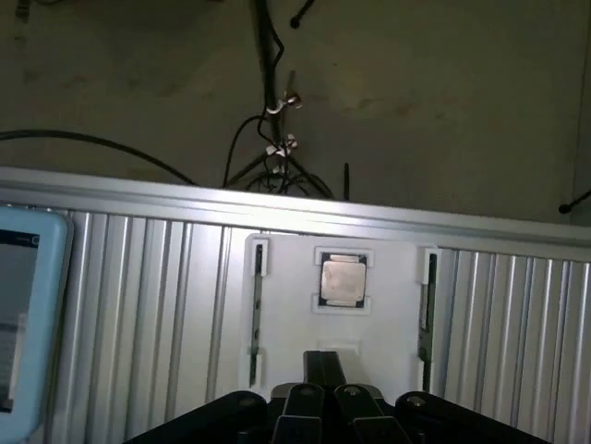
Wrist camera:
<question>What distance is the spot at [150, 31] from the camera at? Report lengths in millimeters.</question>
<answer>Approximately 1256 mm.</answer>
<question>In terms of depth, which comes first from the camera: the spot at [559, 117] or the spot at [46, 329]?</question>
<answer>The spot at [46, 329].</answer>
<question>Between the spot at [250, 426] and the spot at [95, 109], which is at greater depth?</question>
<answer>The spot at [95, 109].</answer>
